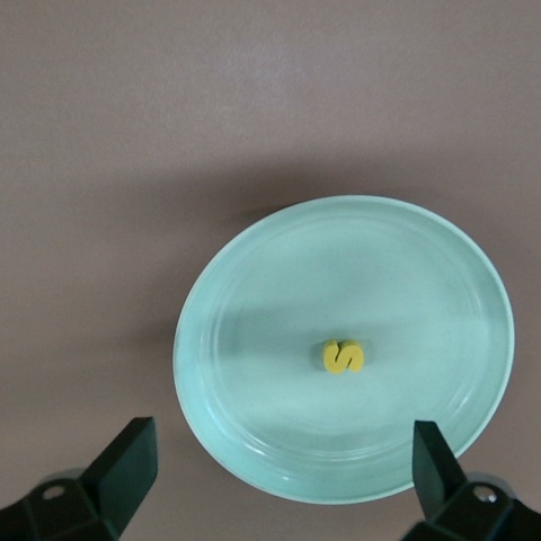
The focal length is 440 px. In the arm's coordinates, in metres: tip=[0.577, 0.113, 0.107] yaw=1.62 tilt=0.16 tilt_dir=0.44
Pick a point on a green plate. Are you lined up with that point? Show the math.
Green plate: at (238, 327)
Going straight down, the gripper lands at: (287, 325)
Error right in the picture ~ -0.030 m
Error up in the picture ~ 0.000 m
Picture right, in the arm's axes = (cos(yaw), sin(yaw)) = (cos(1.62), sin(1.62)) = (-0.049, 0.999)
Picture up, in the arm's axes = (-sin(yaw), cos(yaw)) = (-0.999, -0.049)
Move = error right * picture right + error up * picture up = -0.030 * (-0.049, 0.999) + 0.000 * (-0.999, -0.049) = (0.001, -0.030) m
Goal = tip + move = (0.577, 0.113) + (0.001, -0.030) = (0.578, 0.083) m
Distance to move = sqrt(0.001**2 + (-0.030)**2) = 0.030 m
Lined up (within 0.02 m)? 0.030 >= 0.02, so no
